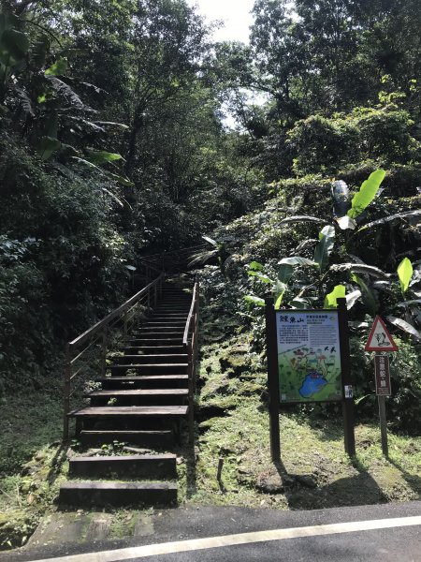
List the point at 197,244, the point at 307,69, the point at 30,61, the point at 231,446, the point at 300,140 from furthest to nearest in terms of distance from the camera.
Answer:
1. the point at 307,69
2. the point at 197,244
3. the point at 300,140
4. the point at 30,61
5. the point at 231,446

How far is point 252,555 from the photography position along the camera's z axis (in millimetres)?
3162

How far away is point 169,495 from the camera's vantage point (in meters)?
4.04

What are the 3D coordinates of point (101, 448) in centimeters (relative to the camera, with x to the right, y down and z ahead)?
(-125, 192, 498)

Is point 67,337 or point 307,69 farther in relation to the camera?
point 307,69

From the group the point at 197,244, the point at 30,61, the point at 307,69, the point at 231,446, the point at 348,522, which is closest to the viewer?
the point at 348,522

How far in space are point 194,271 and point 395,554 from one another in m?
13.1

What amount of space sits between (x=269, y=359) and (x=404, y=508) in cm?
193

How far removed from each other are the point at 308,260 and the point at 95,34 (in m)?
13.4

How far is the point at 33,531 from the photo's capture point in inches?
141

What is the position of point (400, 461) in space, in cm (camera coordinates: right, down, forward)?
(215, 204, 492)

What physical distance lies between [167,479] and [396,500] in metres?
2.23

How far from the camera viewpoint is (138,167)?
72.6 feet

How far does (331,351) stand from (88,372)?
4.84 metres

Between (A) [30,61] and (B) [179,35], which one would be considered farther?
(B) [179,35]

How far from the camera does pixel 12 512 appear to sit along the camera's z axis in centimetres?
378

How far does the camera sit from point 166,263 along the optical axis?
17969 millimetres

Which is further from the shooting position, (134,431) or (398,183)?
(398,183)

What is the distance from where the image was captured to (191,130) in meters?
22.0

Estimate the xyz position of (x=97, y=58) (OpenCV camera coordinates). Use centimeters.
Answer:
(-412, -813, 1590)

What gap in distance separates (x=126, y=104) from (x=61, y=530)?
60.3ft

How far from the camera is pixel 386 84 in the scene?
1959 cm

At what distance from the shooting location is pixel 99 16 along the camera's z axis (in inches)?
633
